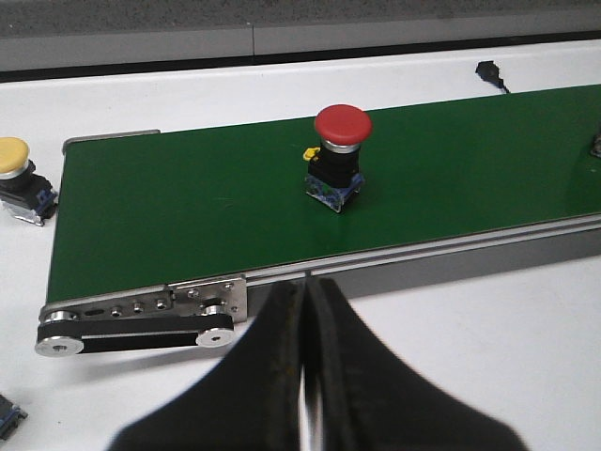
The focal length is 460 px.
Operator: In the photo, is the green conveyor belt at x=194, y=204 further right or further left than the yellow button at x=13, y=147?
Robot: right
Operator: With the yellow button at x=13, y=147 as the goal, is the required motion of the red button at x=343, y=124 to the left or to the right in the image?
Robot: left
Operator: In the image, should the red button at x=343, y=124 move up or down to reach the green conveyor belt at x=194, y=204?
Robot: down
